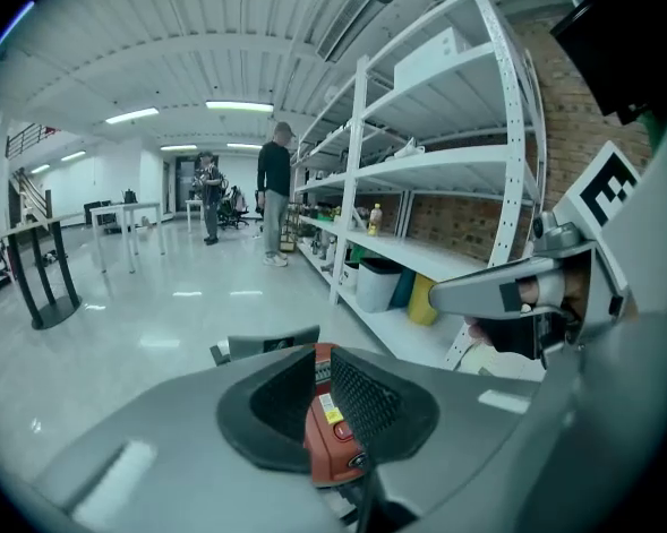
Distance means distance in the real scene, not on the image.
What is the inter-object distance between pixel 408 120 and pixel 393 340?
1.333 meters

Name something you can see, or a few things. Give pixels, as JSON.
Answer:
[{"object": "small red button", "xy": [342, 432]}]

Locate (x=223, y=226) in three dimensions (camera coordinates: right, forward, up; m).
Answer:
(-3.256, 4.405, 1.181)

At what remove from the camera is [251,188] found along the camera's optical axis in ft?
18.258

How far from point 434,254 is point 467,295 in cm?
84.5

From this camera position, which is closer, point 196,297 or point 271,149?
point 196,297

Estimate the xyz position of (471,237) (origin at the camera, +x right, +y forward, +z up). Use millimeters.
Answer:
(916, 966, 187)

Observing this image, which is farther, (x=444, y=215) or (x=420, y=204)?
(x=420, y=204)

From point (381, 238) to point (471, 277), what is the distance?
101.2 cm

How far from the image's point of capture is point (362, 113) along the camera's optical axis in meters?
0.889

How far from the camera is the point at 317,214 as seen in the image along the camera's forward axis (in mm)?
2039

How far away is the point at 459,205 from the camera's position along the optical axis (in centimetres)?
101.9

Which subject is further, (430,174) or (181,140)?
(181,140)

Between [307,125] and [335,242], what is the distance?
3459 mm

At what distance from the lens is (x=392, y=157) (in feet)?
2.613

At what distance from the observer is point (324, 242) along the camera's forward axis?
2318mm

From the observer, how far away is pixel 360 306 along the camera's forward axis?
103.3cm

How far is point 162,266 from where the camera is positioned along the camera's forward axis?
150.8 centimetres
